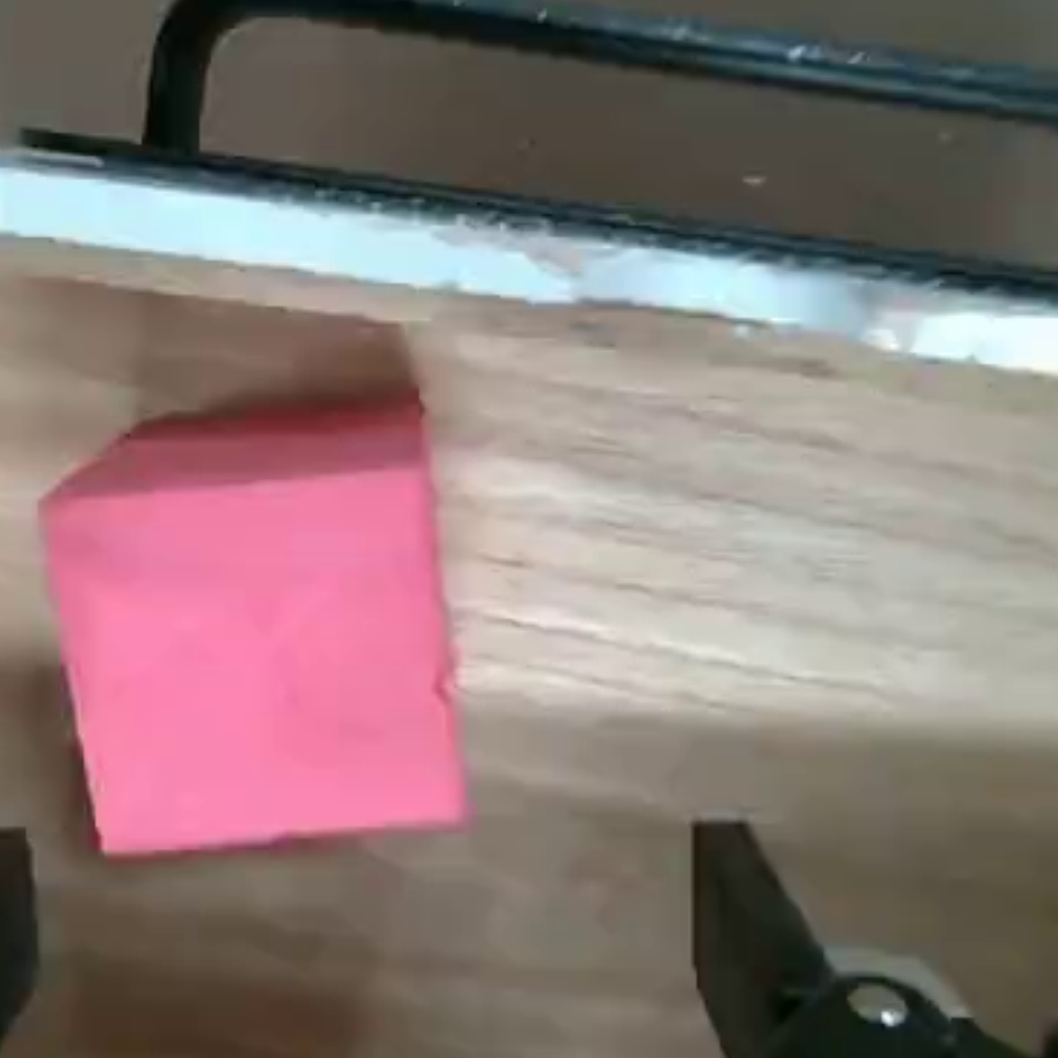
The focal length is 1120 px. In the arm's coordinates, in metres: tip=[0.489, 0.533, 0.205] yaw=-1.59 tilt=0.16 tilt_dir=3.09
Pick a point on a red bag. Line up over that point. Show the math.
Red bag: pixel (267, 625)
Spot straight below the gripper: (378, 775)
Gap right in the picture ~ -0.015 m
Gap up in the picture ~ 0.024 m
Picture right, in the arm's axes = (cos(yaw), sin(yaw)) = (cos(-1.59), sin(-1.59)) = (-0.019, -1.000)
Picture up, in the arm's axes = (-sin(yaw), cos(yaw)) = (1.000, -0.019)
Move = gap right * picture right + gap up * picture up = -0.015 * (-0.019, -1.000) + 0.024 * (1.000, -0.019) = (0.024, 0.015) m
Target = tip + move = (0.489, 0.533) + (0.024, 0.015) = (0.513, 0.548) m
Distance to move = sqrt(0.024**2 + 0.015**2) = 0.028 m
Lined up already (within 0.02 m)? 0.028 >= 0.02, so no
